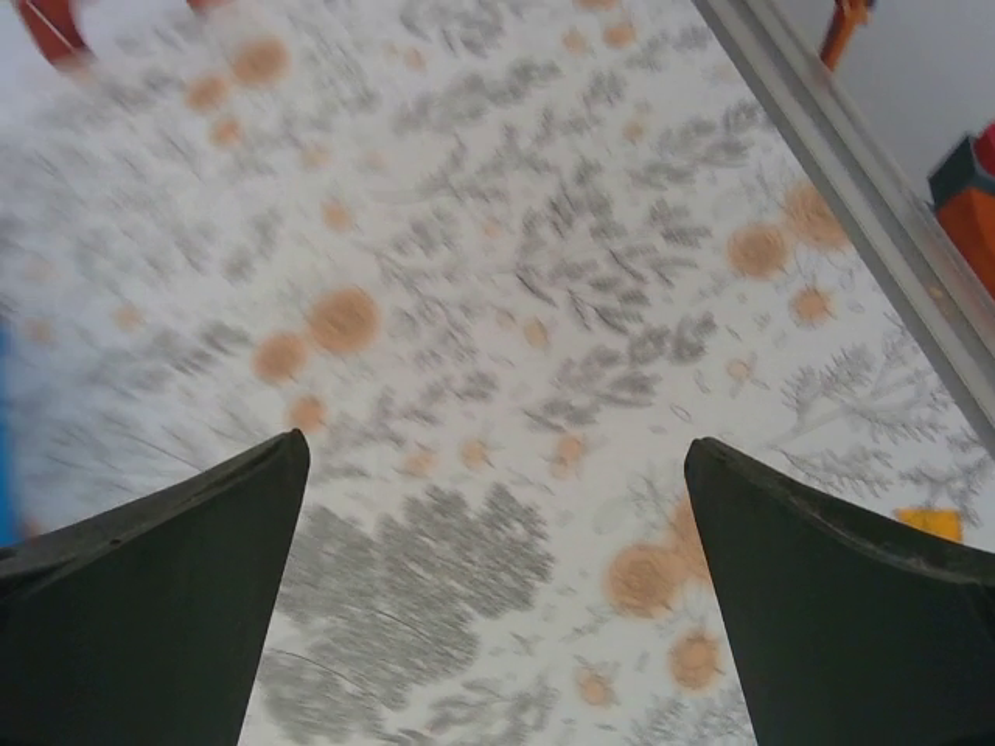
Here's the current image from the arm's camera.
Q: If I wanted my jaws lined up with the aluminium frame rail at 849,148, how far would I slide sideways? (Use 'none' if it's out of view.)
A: 19.4 cm right, more or less.
